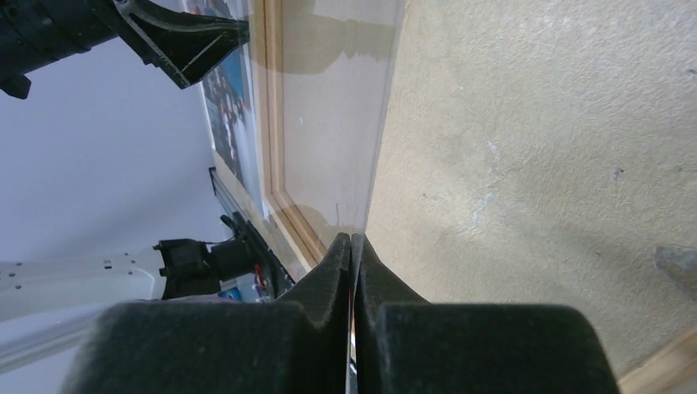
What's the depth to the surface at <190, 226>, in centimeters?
83.5 cm.
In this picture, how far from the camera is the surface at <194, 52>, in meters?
0.296 m.
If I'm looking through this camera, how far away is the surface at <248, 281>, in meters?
0.642 m.
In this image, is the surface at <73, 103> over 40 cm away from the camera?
Yes.
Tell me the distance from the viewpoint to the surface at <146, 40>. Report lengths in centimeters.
25.7 cm.
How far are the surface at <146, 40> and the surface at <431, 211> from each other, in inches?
9.4 in.
